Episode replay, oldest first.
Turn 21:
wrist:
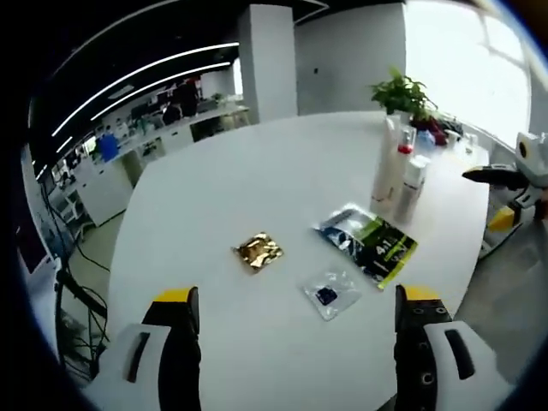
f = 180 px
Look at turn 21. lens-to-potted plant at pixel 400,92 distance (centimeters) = 68.9
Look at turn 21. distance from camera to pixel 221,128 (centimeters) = 284.6
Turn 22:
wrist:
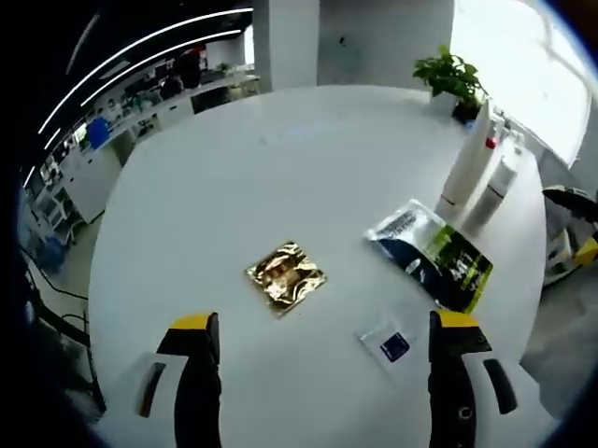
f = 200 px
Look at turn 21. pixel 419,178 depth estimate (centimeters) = 23.9
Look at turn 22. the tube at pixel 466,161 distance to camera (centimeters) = 17.3
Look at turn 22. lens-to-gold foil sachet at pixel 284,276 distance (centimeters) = 19.3
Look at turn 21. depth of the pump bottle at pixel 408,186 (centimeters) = 25.1
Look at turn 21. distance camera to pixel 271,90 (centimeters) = 224.0
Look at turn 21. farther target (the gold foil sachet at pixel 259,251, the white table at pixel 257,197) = white table
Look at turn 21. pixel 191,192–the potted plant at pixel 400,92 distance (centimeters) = 106.6
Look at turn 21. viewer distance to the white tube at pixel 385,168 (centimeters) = 26.3
